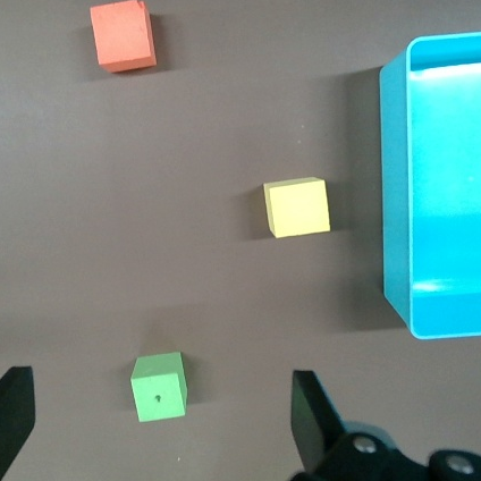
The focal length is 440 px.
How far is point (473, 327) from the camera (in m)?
0.483
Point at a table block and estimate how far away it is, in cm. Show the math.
Location: (159, 376)
Edges: (154, 356), (163, 417)
Size in the image = sqrt((163 - 154)^2 + (417 - 356)^2) = 62 px
Real size: about 7.8 cm
Depth = focal length * real size / size in the image = 440 * 7.8 / 62 = 55.4 cm
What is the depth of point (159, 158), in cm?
56.3
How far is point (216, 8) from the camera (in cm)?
53.0
